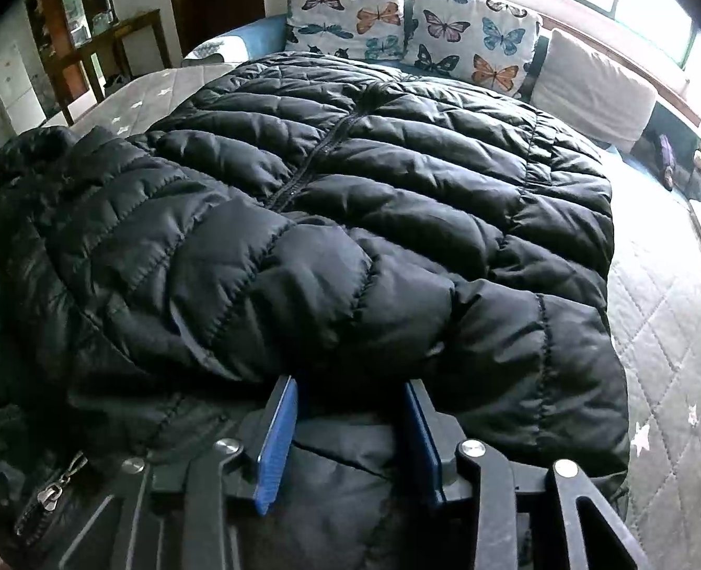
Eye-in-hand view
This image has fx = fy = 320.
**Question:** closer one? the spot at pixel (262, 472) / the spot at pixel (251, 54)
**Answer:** The spot at pixel (262, 472).

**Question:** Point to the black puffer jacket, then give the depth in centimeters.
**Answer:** (347, 212), 18.4 cm

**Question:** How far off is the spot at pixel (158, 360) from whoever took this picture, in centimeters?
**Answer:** 11.3 cm.

